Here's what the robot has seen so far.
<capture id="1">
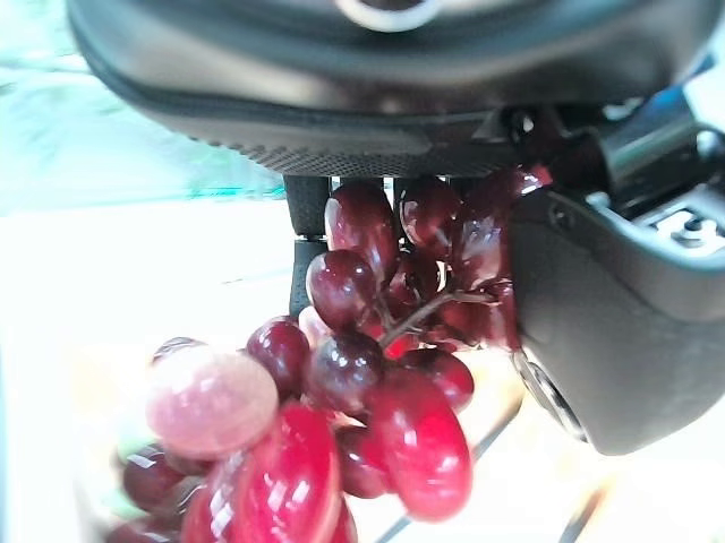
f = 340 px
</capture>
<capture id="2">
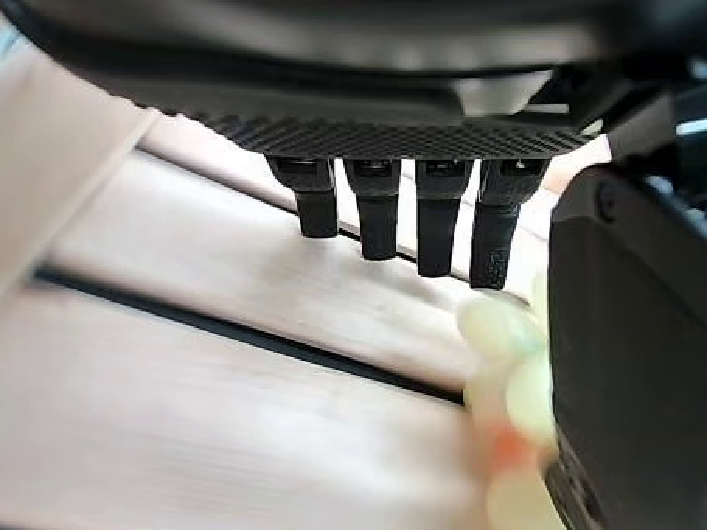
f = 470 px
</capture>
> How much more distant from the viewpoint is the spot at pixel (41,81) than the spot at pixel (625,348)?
The spot at pixel (41,81) sits 10.3cm further back.
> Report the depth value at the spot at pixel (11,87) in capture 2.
It's about 15.3cm away.
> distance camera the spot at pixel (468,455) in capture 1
About 7.0cm from the camera.
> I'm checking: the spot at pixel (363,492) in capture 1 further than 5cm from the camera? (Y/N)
Y
